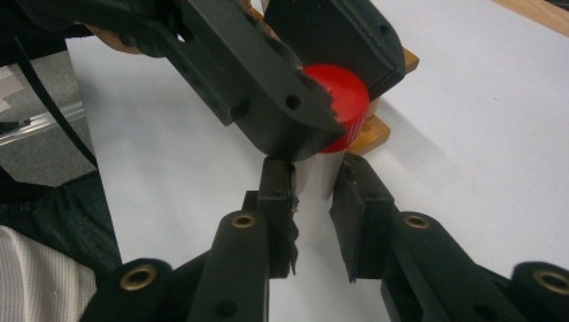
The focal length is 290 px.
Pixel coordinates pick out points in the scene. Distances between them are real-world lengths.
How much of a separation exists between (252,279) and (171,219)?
0.616ft

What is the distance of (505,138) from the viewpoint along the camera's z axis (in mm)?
253

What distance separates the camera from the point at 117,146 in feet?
0.861

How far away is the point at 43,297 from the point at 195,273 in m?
0.234

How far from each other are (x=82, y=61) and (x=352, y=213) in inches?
15.08

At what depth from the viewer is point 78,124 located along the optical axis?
111.4cm

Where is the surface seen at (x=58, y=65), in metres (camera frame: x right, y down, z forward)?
(-1.016, -0.431, 1.303)

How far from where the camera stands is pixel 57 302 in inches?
8.79

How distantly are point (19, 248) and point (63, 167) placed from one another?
97.1 centimetres

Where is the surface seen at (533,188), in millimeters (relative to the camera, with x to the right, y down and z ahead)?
(195, 22, 226)

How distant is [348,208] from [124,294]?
58mm

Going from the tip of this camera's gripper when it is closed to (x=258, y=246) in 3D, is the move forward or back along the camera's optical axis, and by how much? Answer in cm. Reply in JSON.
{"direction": "back", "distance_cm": 5.0}

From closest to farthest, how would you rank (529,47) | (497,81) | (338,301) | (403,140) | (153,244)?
(338,301), (153,244), (403,140), (497,81), (529,47)

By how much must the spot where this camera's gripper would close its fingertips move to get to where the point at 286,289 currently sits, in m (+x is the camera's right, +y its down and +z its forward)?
(-0.007, 0.078, 0.079)

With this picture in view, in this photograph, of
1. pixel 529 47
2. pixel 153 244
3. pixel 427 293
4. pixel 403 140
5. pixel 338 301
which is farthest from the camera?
pixel 529 47

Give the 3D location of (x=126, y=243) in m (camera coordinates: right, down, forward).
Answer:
(-0.114, 0.060, 0.211)

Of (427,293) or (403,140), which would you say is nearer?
(427,293)

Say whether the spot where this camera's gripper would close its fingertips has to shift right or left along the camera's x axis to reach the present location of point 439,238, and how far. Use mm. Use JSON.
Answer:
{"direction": "right", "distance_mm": 26}

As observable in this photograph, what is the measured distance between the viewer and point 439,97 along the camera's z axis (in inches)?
11.19

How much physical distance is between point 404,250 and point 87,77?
0.371m

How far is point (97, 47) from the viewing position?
351 millimetres

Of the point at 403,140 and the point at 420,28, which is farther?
the point at 420,28

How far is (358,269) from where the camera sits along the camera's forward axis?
0.081m

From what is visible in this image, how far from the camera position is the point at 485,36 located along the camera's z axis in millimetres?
335

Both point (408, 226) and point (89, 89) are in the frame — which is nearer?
point (408, 226)

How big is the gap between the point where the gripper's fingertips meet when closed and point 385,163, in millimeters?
152

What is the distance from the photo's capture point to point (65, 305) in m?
0.225
